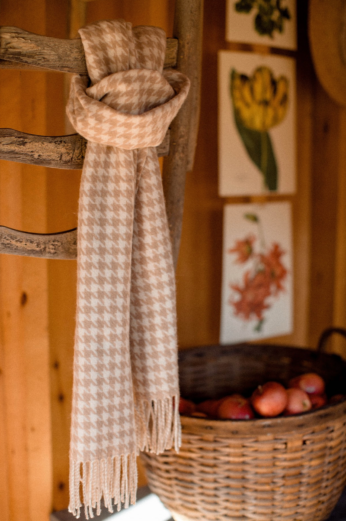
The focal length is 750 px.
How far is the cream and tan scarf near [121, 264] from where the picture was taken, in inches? Around 47 in.
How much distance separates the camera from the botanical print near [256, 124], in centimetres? Around 176 cm.
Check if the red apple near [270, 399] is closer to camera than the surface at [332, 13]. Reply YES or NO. YES
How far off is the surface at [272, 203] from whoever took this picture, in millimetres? Roughly 1816 mm from the viewpoint.
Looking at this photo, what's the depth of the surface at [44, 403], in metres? The depth is 1.43 m.
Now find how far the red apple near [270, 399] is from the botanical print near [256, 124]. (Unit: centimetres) It comes to 67 cm.
